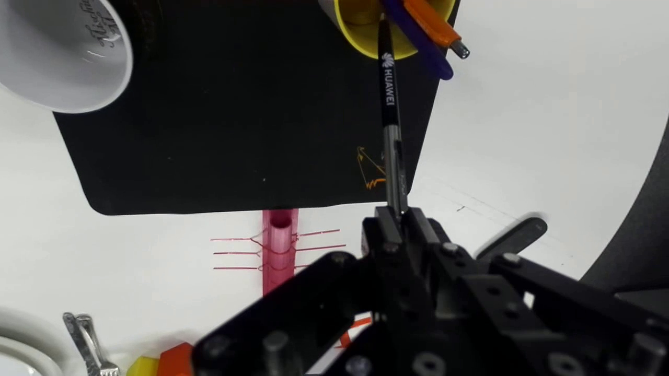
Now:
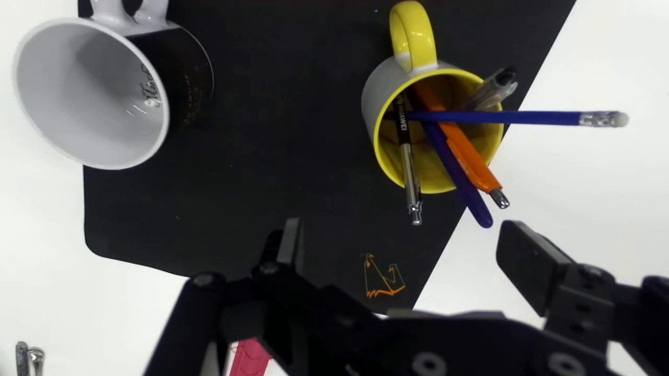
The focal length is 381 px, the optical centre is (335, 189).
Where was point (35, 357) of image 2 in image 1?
[84, 322]
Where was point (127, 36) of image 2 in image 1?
out of view
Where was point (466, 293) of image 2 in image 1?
[457, 161]
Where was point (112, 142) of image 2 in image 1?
[82, 88]
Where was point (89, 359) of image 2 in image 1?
[132, 311]
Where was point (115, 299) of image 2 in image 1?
[137, 252]
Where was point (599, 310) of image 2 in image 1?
on the gripper
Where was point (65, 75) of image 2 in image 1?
[8, 28]
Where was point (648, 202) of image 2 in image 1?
[609, 26]
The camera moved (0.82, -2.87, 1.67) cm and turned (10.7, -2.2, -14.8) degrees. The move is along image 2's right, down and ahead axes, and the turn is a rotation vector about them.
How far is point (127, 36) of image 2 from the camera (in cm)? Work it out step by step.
Match in image 1: out of view, so can't triangulate
Depth ≈ 21.2 cm
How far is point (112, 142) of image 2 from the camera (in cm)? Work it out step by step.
Match in image 1: (82, 88)
Lens distortion: small
Without the rotation = (82, 88) rotated by (-10.7, 2.2, 14.8) degrees = (136, 107)
Disparity in y = 107 - 142 = -35 px
Pixels from centre = 107 - 189 = -82 px
Depth = (focal length · move down - pixels from centre · move ahead) / disparity = (381 · (-2.87) - (-82) · 1.67) / (-35) = (-1093.47 - (-136.94)) / (-35) = -956.53 / (-35) = 27.3 cm
